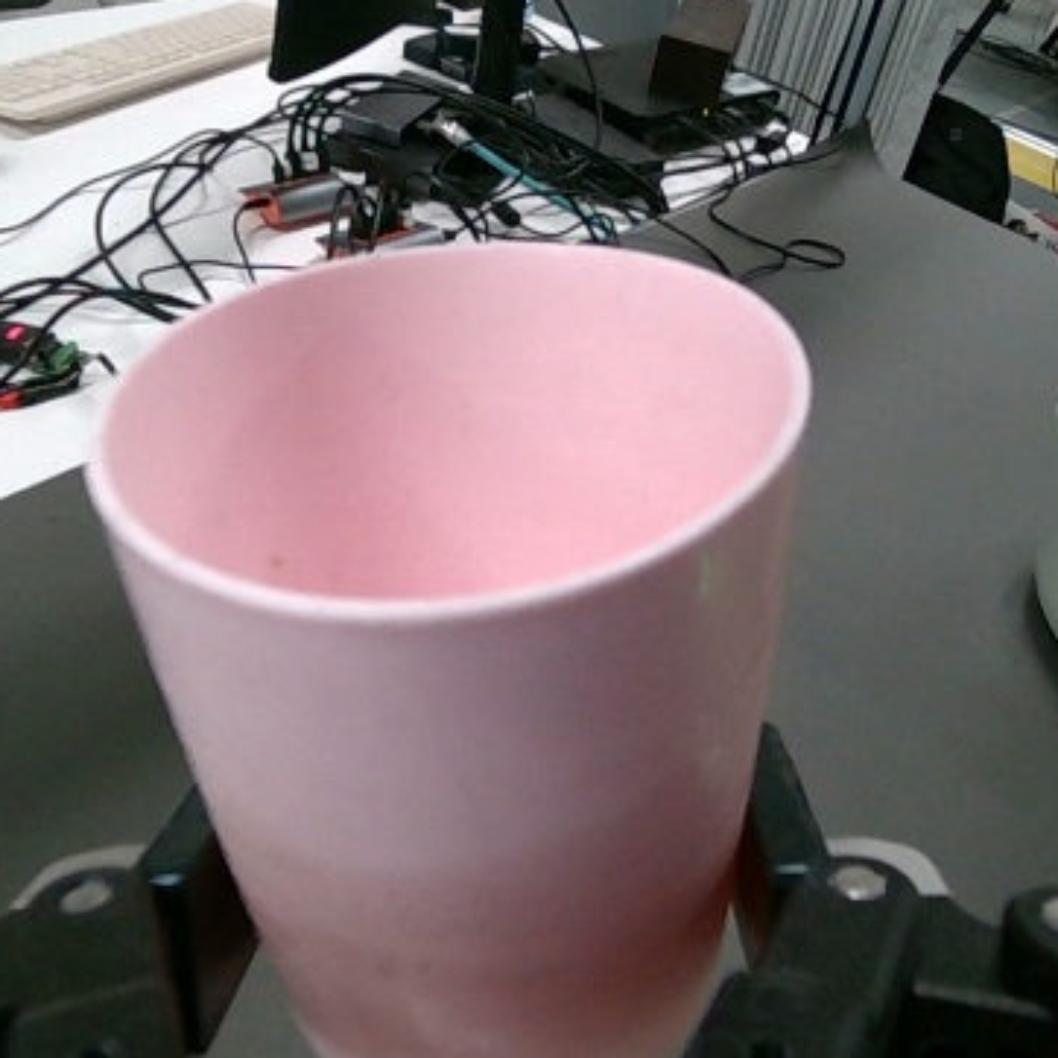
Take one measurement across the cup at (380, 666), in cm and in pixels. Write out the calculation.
True span ≈ 5.6 cm
Edge pixels: (156, 666), (770, 666)
Span in pixels = 770 - 156 = 614 px
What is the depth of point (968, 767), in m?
0.631
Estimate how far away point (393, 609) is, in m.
0.082
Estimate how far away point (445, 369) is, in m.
0.144
